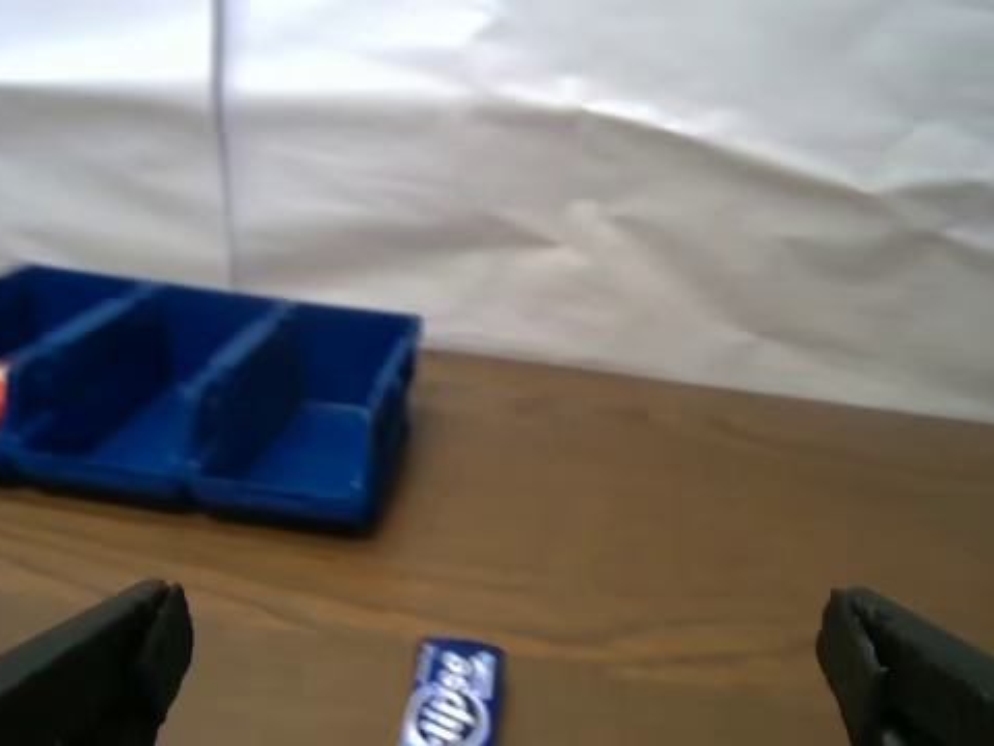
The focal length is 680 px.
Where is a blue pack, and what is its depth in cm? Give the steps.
Pixel: (454, 707)
Edge pixels: (413, 690), (499, 700)
Size in pixels = √((499 − 413)² + (700 − 690)²) = 87 px
True size ≈ 3.6 cm
Depth = focal length × true size ÷ size in pixels = 680 × 3.6 ÷ 87 = 28.1 cm
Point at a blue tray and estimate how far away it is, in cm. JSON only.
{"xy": [210, 400], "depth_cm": 37.7}
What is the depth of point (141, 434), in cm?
45.8
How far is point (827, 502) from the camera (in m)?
0.483
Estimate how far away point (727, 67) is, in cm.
52.5
